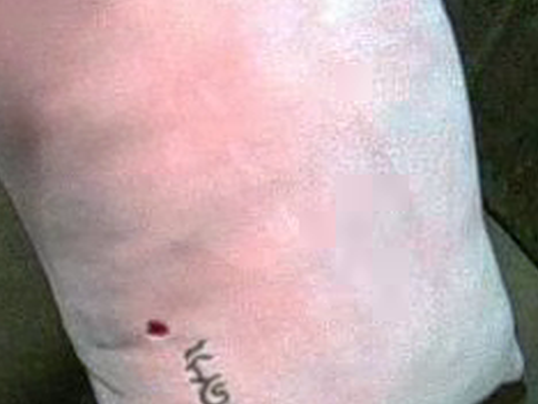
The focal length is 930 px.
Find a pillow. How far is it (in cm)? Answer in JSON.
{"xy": [196, 56], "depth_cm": 41.0}
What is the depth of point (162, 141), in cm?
41.6
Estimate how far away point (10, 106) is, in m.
0.42
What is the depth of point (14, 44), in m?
0.40
